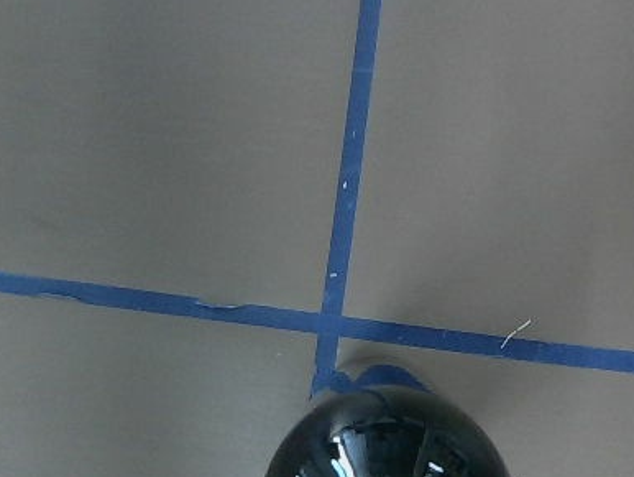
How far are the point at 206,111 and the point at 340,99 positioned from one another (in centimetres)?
6.6

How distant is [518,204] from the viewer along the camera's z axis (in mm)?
356

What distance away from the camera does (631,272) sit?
13.73 inches

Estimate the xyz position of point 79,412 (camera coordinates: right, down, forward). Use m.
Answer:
(-0.116, 0.085, 0.371)

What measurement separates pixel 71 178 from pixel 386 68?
0.163 metres

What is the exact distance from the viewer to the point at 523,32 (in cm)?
36.1

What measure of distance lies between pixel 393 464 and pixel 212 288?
7.67 inches

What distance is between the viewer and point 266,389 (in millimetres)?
363

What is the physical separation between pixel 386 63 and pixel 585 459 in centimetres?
20.9

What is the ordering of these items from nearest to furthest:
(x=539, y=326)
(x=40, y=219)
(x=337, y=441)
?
(x=337, y=441), (x=539, y=326), (x=40, y=219)

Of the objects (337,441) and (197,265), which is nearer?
(337,441)

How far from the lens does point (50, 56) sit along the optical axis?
383mm

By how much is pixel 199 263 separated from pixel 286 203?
0.052m

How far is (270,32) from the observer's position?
373 mm

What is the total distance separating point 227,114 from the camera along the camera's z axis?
0.373 m

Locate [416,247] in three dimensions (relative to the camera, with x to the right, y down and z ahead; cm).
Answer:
(4.7, 0.4, 36.0)

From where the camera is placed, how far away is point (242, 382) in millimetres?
364

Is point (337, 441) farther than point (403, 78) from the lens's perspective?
No

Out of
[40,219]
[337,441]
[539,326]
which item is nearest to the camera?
[337,441]

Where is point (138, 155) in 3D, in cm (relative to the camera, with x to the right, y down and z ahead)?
(-8.7, -4.0, 37.6)

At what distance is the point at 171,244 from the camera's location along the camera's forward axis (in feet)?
1.219

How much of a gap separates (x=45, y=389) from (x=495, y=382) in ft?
0.718
